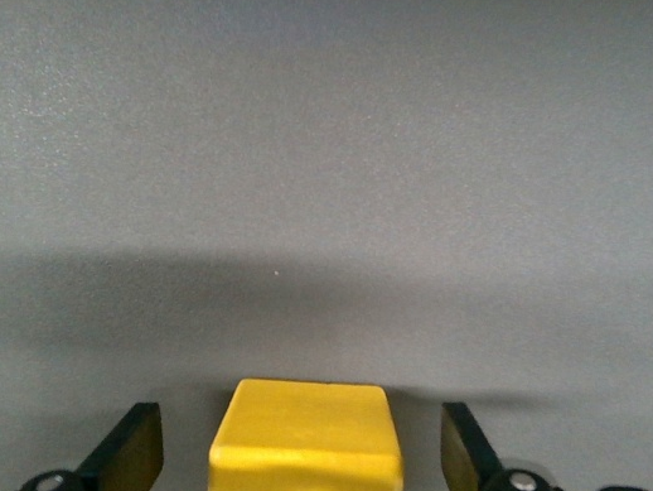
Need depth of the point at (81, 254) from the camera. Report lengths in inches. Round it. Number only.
6
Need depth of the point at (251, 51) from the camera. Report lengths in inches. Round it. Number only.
6
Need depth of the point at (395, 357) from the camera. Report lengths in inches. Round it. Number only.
7
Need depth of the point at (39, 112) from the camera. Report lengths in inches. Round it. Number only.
6
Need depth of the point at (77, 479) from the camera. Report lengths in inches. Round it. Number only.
4
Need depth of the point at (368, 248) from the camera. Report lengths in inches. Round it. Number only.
7
